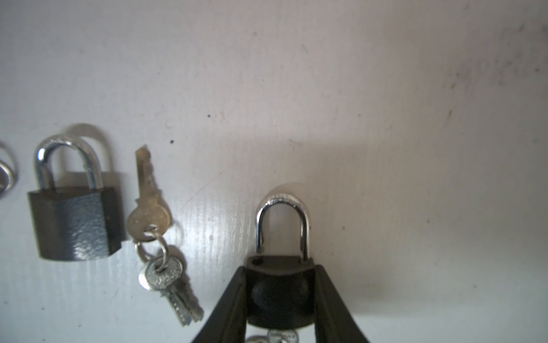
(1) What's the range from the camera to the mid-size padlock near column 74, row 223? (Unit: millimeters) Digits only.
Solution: 81
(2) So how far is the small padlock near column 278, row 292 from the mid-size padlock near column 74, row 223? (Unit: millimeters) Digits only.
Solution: 92
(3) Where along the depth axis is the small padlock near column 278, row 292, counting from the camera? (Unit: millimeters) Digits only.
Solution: 81
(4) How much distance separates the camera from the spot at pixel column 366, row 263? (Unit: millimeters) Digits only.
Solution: 98
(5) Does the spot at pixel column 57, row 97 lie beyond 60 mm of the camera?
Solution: yes
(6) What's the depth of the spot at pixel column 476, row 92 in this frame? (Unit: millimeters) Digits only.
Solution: 88
